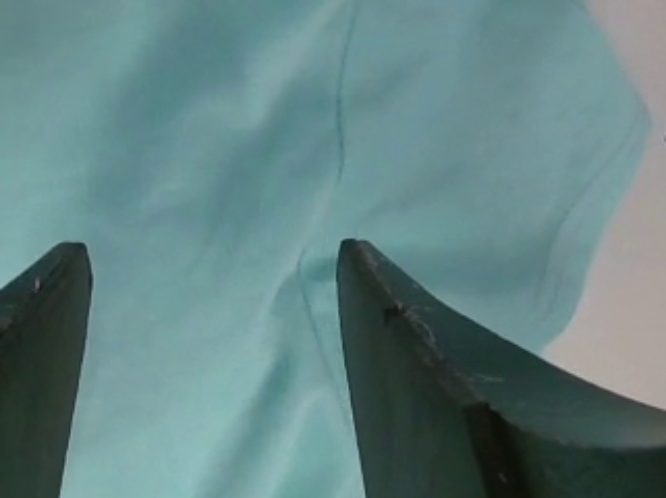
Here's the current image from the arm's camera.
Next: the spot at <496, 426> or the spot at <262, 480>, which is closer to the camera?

The spot at <496, 426>.

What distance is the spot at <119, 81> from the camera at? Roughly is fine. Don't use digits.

Nineteen centimetres.

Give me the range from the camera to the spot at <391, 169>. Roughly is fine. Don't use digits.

Twenty-three centimetres.

